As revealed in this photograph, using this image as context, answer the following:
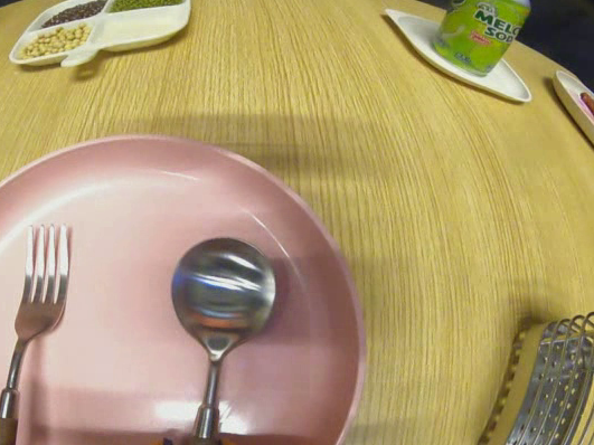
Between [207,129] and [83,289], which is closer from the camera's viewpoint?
[83,289]

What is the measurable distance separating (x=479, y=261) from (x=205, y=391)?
0.173 m

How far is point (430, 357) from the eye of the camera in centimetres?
17.0

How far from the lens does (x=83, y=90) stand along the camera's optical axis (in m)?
0.225

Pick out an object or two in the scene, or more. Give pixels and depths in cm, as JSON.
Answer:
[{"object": "spoon", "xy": [216, 329], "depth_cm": 13.6}, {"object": "pink plate", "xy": [140, 183], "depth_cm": 17.5}]

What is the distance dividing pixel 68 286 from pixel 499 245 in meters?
0.249

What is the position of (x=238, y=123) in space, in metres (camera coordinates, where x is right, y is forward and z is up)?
(-0.032, 0.220, 0.071)

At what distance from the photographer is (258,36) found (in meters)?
0.279

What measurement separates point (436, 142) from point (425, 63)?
126mm

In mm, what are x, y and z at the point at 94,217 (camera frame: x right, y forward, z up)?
(-100, 165, 7)

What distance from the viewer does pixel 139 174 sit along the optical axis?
0.574 ft

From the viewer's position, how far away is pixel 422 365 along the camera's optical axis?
16.7cm

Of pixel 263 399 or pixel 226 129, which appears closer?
pixel 263 399

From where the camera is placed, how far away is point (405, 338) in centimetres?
17.2

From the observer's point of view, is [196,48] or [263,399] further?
[196,48]

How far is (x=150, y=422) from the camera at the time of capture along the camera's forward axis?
12.8cm

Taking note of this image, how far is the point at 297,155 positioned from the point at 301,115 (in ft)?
0.129

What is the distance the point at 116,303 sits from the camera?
0.150 m
